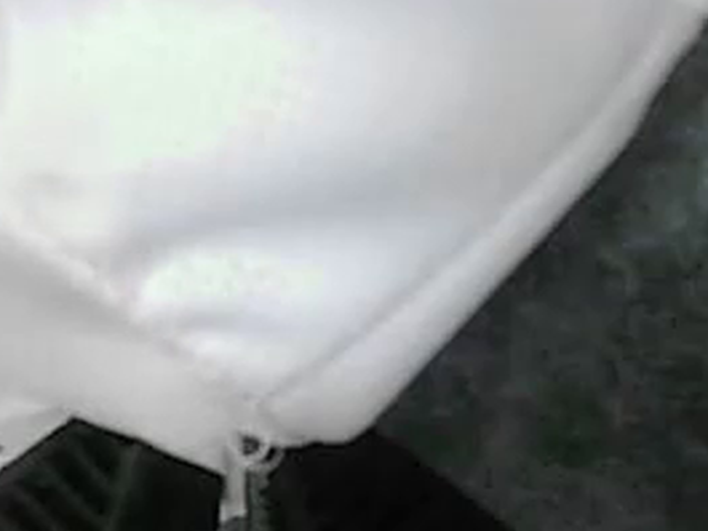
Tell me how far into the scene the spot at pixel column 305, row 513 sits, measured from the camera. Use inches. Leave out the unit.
4
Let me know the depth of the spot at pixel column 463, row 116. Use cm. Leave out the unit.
9
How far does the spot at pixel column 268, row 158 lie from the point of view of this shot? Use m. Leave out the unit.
0.10
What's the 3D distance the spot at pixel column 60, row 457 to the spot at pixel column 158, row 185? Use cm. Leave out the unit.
3
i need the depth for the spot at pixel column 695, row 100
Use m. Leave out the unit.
0.09
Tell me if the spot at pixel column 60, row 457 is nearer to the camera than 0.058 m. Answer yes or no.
no
